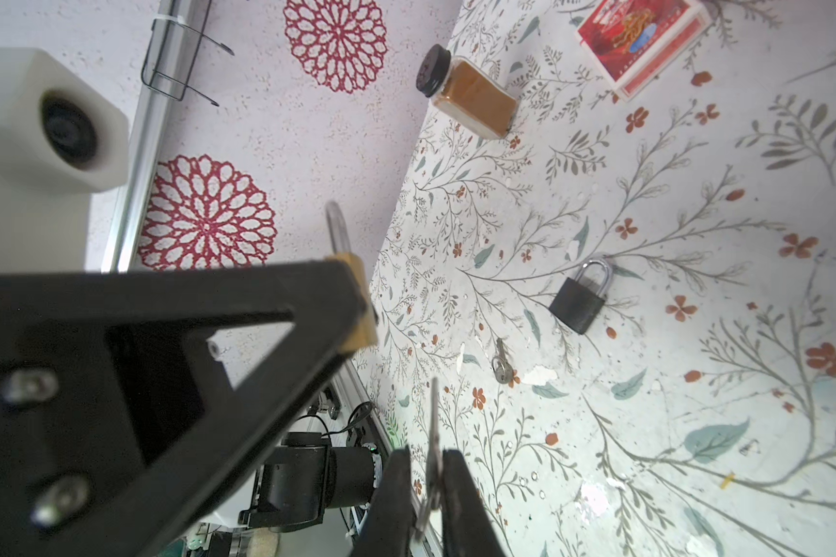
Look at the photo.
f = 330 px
Q: With the picture turned half a revolution, where would the black padlock lie relative to the gripper, right or left? Answer in JSON.
A: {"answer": "left"}
Q: If the image is split into two equal columns numbered 0 and 1 from the right, which holds the black padlock, column 1 or column 0? Answer in JSON.
A: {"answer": "column 0"}
